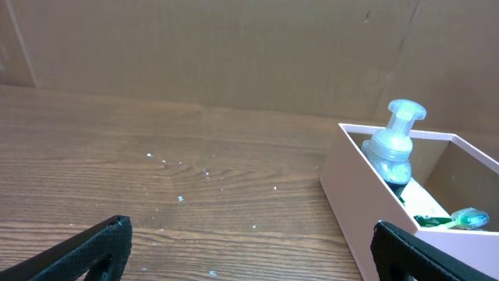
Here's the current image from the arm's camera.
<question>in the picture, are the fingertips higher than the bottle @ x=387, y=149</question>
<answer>No.</answer>
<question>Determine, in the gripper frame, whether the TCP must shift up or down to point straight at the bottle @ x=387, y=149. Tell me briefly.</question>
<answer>You'd move down.</answer>
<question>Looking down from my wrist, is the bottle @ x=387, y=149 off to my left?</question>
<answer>No</answer>
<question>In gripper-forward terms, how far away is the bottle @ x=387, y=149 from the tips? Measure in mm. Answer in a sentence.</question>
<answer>Only counting the approach direction, the bottle @ x=387, y=149 is forward of the fingertip plane by 174 mm.</answer>
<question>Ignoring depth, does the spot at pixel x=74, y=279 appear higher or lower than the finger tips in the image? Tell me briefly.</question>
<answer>The spot at pixel x=74, y=279 is lower in the image.</answer>
